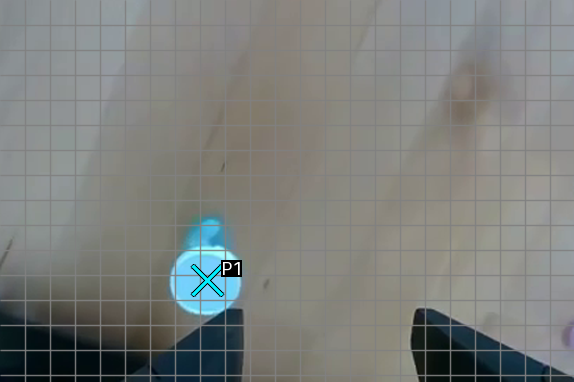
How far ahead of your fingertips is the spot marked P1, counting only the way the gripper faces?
6.2 cm forward.

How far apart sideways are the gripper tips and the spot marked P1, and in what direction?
I'd say 4.0 cm to the left.

